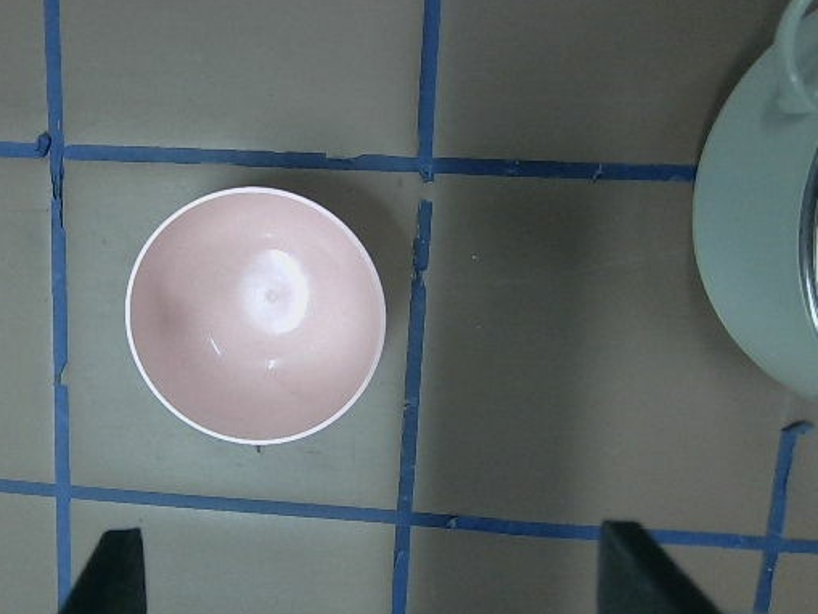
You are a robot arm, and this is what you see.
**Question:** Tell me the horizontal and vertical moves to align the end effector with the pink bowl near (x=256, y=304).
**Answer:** 4.8 centimetres left, 0.5 centimetres up.

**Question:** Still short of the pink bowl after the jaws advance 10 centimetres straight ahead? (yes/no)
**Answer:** Yes.

